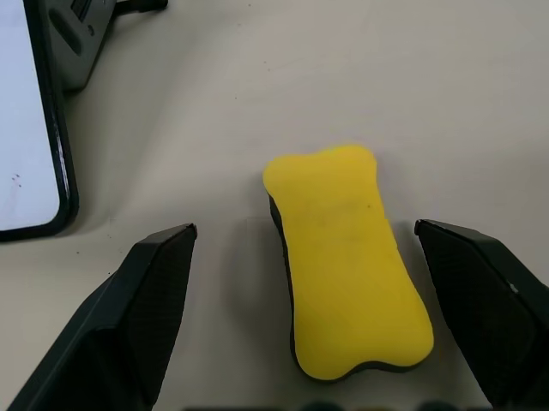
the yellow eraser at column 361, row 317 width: 3 cm
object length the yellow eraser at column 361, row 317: 7 cm
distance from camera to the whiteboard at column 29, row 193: 13 cm
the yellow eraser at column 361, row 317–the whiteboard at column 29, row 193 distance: 13 cm
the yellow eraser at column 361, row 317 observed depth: 9 cm
